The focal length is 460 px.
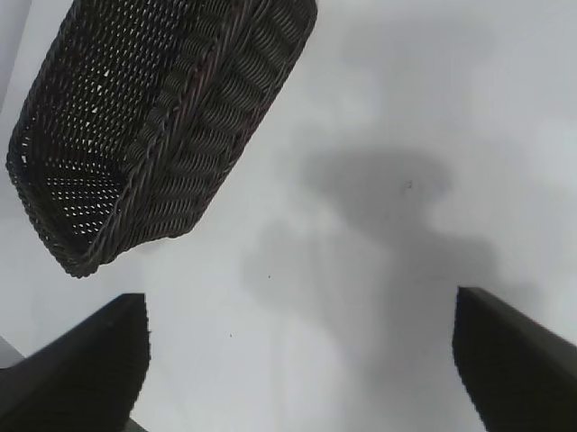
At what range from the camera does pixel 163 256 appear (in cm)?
40.5

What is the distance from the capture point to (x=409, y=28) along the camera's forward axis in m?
0.33

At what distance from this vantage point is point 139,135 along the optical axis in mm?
439

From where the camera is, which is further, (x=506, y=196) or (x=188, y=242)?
(x=188, y=242)

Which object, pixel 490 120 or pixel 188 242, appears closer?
pixel 490 120

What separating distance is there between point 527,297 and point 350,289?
0.340 feet

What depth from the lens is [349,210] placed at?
31.9 cm

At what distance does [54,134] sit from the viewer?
0.41 meters

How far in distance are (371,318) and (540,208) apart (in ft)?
0.38

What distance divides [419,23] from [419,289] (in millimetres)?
184

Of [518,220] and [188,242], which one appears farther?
[188,242]

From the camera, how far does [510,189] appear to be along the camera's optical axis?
10.52 inches

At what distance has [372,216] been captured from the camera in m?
0.31

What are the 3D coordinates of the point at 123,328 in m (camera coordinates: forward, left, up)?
(0.105, 0.038, -0.028)

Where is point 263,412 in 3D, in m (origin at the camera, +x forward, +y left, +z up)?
(0.318, 0.019, -0.141)

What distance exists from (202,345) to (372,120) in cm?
21.4

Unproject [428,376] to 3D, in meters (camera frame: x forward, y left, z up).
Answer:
(0.267, -0.079, -0.098)

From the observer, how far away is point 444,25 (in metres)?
0.32

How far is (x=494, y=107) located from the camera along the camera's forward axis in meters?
0.28

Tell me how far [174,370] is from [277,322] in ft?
0.34

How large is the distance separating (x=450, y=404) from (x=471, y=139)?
155mm
